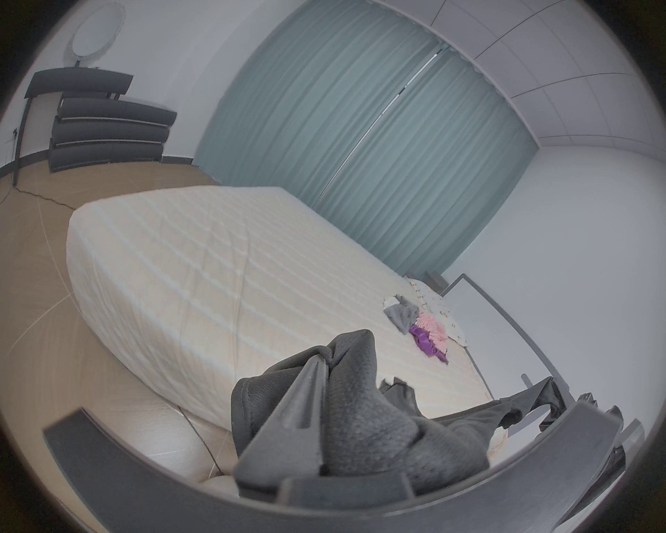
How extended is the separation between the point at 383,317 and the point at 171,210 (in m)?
0.89

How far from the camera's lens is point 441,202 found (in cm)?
167.5

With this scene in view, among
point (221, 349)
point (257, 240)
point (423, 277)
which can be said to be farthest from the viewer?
point (423, 277)

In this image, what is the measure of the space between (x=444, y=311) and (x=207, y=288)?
1503mm

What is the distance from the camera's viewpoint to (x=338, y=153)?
5.198ft

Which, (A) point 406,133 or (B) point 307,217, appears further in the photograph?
(A) point 406,133

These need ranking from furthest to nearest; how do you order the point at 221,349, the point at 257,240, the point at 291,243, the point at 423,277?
the point at 423,277
the point at 291,243
the point at 257,240
the point at 221,349

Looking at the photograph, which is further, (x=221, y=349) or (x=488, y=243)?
(x=488, y=243)

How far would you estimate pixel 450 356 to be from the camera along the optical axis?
0.90 m

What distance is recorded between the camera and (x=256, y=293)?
425 millimetres

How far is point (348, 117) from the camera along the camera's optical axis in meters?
1.42

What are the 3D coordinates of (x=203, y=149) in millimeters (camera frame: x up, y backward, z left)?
(1400, -1613, 1538)

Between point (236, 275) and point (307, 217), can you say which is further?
point (307, 217)

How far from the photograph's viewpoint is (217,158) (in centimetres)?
165.8

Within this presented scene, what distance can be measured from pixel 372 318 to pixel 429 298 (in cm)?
94.7

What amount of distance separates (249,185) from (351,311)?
1.83m

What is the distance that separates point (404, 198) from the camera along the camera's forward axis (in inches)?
67.20

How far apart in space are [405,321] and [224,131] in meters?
2.46

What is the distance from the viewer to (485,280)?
4.518 feet

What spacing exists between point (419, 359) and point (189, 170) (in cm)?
259.1

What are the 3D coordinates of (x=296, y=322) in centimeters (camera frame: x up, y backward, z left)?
(-14.1, -43.6, 9.2)

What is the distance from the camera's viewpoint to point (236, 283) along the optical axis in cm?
40.4

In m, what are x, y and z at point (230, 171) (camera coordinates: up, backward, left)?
(1.070, -1.721, 1.157)
